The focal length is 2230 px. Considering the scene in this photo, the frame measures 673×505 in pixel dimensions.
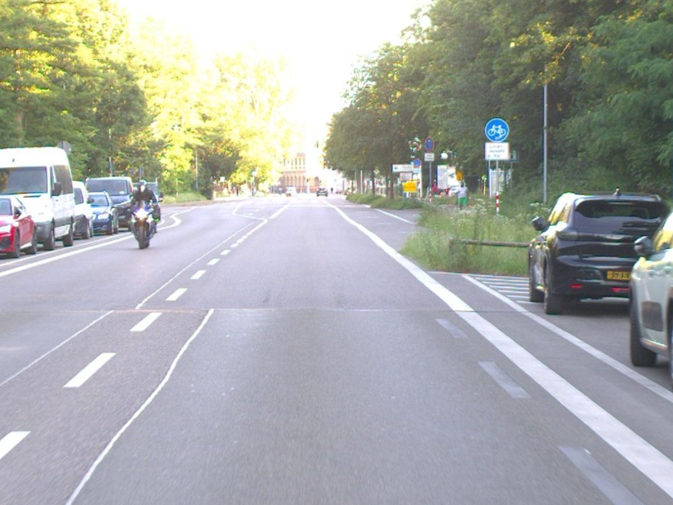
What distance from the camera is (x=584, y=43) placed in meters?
76.8

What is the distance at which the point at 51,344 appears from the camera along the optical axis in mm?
20596

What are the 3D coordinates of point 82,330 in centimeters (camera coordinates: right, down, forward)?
(-257, 78, 2257)

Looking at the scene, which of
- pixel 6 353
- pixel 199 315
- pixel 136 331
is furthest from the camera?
pixel 199 315

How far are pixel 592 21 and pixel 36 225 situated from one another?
31942 millimetres

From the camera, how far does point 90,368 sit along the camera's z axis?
17853 mm

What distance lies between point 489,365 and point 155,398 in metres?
3.84

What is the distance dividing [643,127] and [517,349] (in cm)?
5174

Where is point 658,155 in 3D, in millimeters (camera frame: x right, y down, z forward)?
(9830, -2932, 67918)

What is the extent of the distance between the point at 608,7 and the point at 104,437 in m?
60.9

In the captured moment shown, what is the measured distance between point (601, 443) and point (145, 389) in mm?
4195

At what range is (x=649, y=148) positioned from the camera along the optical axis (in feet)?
238

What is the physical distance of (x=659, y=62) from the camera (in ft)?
207

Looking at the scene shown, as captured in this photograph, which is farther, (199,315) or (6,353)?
(199,315)

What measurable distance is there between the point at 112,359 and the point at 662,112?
49.1 meters

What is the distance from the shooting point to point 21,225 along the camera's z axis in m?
48.7

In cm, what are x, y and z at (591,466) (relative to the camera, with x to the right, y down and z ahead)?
(137, 115, 1202)

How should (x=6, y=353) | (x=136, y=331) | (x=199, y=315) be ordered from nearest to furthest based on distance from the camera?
(x=6, y=353), (x=136, y=331), (x=199, y=315)

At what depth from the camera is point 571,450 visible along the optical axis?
1272 cm

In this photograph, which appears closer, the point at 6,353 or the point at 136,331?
the point at 6,353

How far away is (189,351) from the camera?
64.1ft

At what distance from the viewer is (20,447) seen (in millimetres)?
12708
